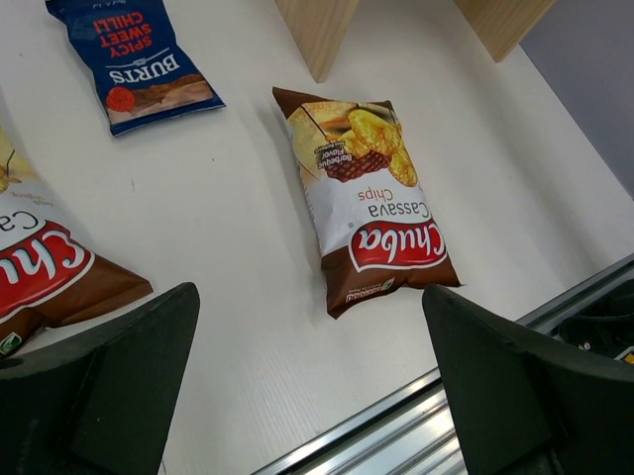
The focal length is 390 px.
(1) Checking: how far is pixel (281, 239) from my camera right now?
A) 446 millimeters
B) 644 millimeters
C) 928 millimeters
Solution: A
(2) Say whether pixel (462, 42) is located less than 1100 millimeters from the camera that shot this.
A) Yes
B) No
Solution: A
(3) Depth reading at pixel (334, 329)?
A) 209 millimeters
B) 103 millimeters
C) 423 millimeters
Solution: C
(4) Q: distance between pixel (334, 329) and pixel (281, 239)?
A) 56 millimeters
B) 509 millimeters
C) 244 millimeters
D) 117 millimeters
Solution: D
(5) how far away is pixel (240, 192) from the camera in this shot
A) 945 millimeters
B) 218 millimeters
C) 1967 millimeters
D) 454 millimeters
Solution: D
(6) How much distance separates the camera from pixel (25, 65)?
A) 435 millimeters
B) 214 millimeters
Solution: A
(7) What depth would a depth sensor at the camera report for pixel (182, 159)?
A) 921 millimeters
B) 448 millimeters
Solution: B
